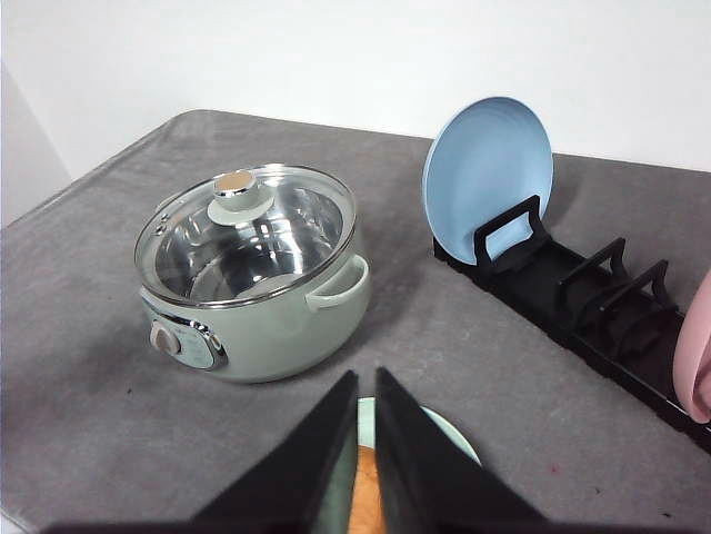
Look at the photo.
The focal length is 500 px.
1. Tell me the distance from the viewpoint to the spot at pixel column 480, row 275. Use m.
roughly 0.61 meters
2. How far back from the lens is the spot at pixel column 451, row 66, in m?
roughly 0.82 meters
3. camera to the spot at pixel column 84, row 128 distance pls
Use m.
roughly 1.41 meters
